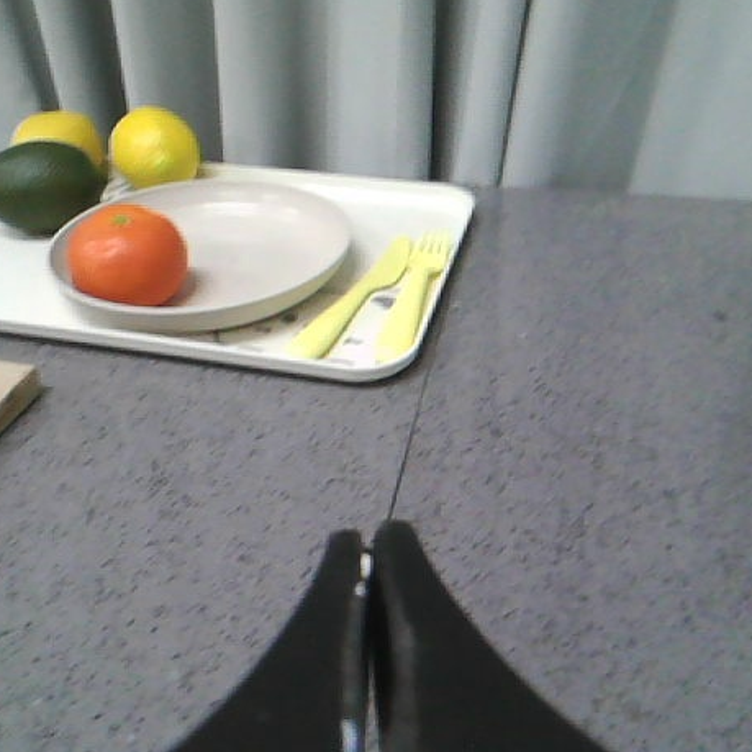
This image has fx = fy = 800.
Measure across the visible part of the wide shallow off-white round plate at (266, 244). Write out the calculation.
Actual size ≈ 19.1 cm
Opposite edges: (57, 279), (349, 230)
Apparent size = √((349 − 57)² + (279 − 230)²) = 296 px
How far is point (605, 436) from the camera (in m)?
0.41
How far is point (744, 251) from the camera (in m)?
0.58
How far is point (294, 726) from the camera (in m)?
0.07
